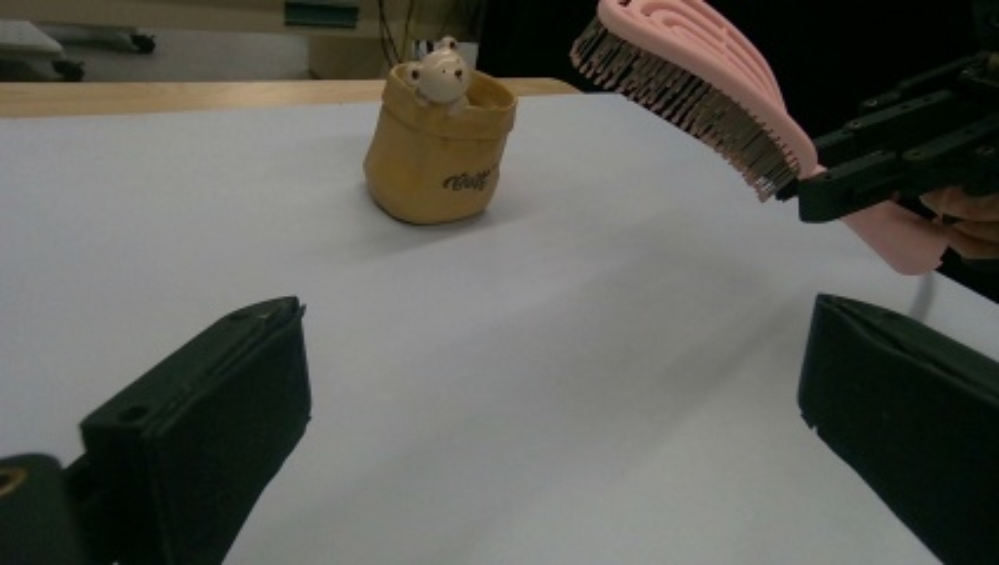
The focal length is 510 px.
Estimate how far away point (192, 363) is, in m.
0.066
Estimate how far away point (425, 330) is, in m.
0.246
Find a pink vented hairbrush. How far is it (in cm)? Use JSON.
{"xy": [693, 88], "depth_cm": 19.9}
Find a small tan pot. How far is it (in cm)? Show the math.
Location: (441, 147)
Endpoints: (416, 225), (462, 57)
Apparent span = √((462 − 416)² + (225 − 57)²) = 174 px
Actual span ≈ 9.8 cm
Depth = focal length × actual span / apparent span = 510 × 9.8 / 174 = 28.7 cm
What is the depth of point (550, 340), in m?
0.266
